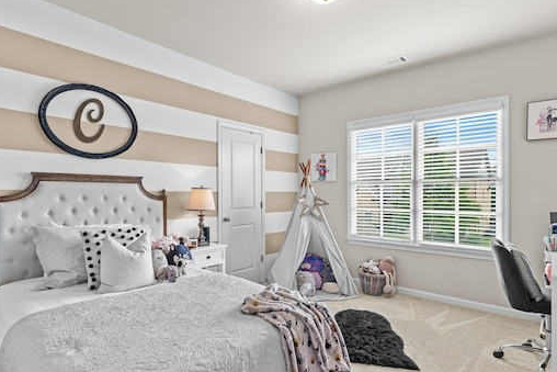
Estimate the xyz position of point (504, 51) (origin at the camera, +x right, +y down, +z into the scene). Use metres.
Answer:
(2.37, -1.42, 3.70)

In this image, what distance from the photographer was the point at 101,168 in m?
2.99

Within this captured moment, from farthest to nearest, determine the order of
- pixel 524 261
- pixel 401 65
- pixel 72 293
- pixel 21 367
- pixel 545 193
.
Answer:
pixel 401 65 → pixel 545 193 → pixel 524 261 → pixel 72 293 → pixel 21 367

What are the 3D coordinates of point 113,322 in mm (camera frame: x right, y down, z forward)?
(-806, 664, 1559)

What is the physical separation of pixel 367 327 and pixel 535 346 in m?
1.31

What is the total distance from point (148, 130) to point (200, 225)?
1.17m

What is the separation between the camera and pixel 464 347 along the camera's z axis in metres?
2.88

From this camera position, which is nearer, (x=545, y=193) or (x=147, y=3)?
(x=147, y=3)

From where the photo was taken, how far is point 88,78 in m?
2.94

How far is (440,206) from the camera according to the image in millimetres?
4117

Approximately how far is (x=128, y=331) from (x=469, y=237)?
12.3ft

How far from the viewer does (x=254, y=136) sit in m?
4.64

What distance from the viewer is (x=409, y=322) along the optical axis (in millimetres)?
3412

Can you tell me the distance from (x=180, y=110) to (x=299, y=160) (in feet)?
7.47

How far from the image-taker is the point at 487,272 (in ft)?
12.4

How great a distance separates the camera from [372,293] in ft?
13.9

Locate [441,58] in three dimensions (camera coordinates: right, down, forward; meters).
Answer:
(1.87, -1.47, 4.01)

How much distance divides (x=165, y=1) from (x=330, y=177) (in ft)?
10.5

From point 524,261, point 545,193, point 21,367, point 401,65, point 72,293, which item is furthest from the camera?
point 401,65

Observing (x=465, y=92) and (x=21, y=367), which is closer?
(x=21, y=367)

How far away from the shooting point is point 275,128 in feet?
16.4

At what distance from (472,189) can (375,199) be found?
1.14m
